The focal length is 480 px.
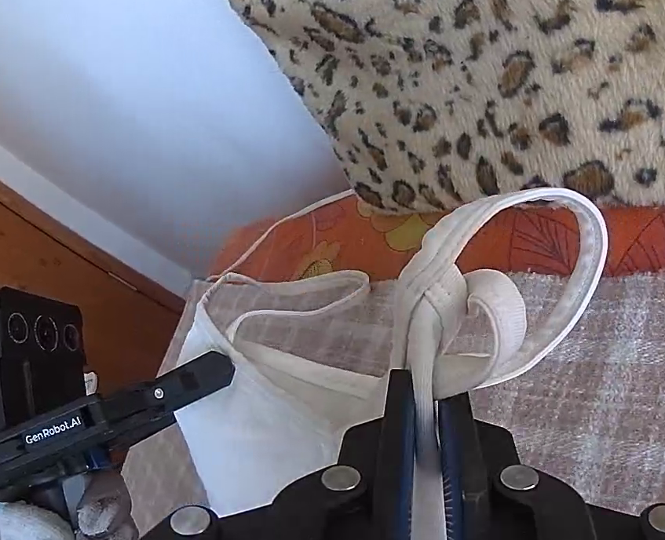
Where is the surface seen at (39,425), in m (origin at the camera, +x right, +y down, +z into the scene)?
(-0.138, 0.070, 0.185)

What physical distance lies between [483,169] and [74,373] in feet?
0.910

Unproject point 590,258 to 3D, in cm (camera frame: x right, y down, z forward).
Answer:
(8.2, -0.3, 13.9)

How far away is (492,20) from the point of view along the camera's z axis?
0.180 metres

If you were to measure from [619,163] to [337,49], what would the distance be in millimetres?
169

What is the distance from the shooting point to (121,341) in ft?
5.307

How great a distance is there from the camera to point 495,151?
22.0 cm

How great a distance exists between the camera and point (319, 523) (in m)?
0.070

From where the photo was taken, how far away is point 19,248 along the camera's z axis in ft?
4.720

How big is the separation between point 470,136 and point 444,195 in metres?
0.044

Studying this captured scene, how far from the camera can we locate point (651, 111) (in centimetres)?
14.8

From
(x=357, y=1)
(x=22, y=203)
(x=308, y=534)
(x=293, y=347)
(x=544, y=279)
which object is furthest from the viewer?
(x=22, y=203)

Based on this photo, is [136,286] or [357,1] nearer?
[357,1]

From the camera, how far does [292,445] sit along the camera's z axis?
19.1 cm

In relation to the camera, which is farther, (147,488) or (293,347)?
(147,488)

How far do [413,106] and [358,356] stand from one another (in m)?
0.145

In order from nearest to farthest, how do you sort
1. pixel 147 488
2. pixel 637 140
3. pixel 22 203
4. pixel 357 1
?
1. pixel 637 140
2. pixel 357 1
3. pixel 147 488
4. pixel 22 203

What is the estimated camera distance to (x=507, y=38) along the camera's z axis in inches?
7.11

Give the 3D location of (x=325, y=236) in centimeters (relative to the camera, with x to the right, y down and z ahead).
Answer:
(-0.6, -2.8, 40.5)

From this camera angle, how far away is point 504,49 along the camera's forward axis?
185mm

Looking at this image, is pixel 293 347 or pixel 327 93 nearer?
pixel 327 93

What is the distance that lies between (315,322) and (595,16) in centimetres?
25.8

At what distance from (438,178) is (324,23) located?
4.30 inches
